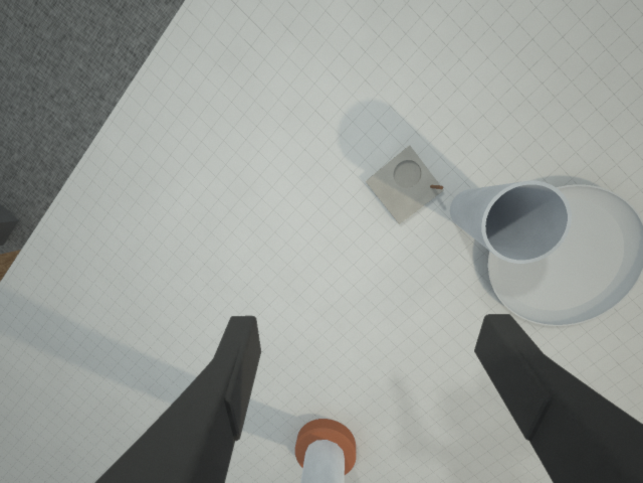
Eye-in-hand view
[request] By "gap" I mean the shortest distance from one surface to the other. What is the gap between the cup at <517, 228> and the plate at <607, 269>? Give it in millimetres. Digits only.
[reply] 9
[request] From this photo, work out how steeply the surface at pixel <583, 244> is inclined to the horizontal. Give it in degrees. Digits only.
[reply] 0
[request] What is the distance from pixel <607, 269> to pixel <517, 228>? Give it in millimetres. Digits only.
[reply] 159
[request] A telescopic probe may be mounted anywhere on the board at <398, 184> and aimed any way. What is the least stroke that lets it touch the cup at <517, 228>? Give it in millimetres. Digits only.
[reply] 17
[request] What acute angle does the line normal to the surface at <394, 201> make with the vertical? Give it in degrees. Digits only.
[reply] 0
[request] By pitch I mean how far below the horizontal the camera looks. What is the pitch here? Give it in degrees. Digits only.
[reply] 76
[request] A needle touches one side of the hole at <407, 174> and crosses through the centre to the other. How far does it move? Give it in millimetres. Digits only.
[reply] 32
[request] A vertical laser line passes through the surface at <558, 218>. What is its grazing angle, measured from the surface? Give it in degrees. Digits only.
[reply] 5
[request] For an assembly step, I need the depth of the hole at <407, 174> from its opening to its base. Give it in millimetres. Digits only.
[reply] 6
